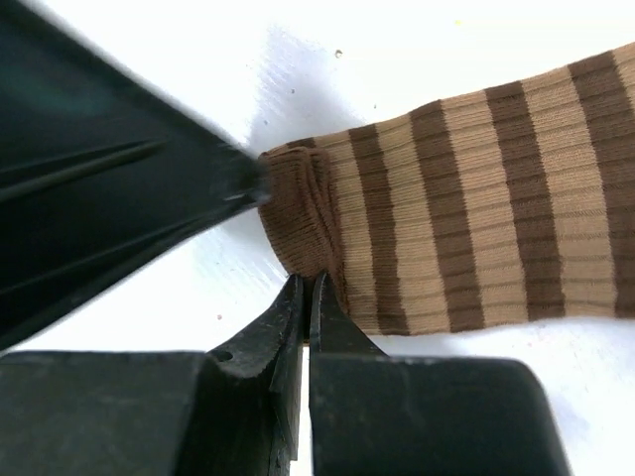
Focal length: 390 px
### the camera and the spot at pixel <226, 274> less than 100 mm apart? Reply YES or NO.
NO.

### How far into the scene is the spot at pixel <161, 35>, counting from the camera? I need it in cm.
Approx. 17.5 cm.

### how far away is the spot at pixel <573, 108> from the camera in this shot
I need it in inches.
Approx. 4.7 in.

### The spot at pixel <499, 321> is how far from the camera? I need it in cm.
Approx. 13.3 cm.

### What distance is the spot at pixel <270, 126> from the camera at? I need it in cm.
Approx. 16.0 cm.

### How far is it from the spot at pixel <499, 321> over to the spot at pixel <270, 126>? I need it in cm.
Approx. 11.4 cm.

